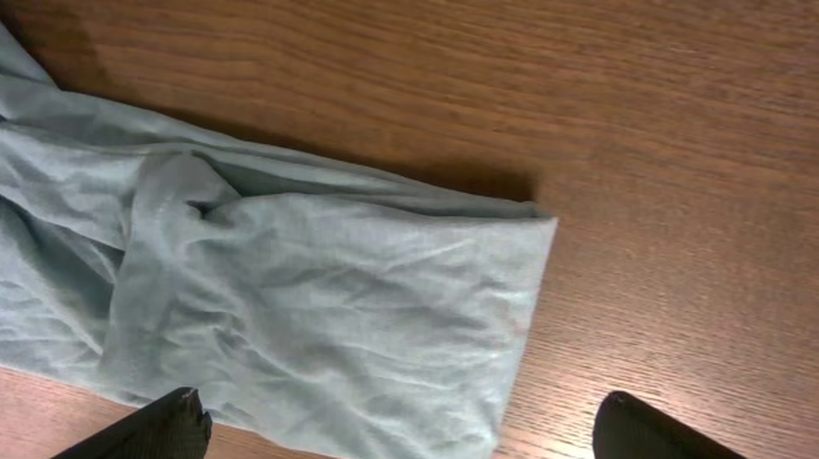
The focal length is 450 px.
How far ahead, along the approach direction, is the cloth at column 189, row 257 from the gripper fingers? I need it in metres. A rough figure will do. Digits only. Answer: 0.11
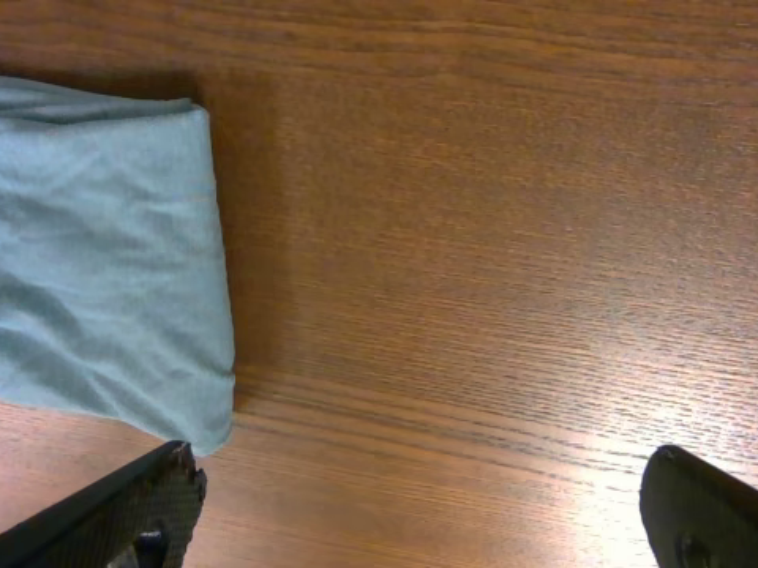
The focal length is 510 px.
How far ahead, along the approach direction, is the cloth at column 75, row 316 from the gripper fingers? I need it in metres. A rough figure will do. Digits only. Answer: 0.12
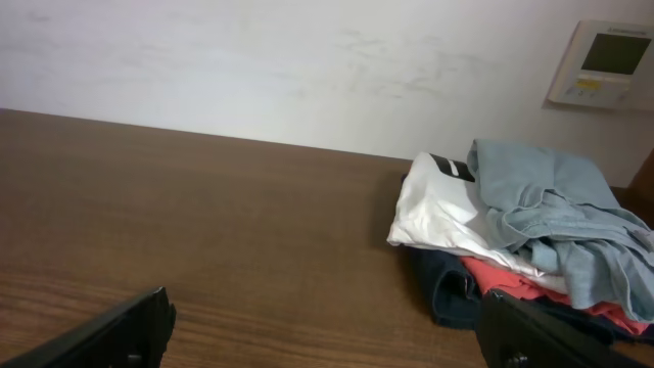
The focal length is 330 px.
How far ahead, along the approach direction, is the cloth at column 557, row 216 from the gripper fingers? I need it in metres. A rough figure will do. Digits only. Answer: 0.18
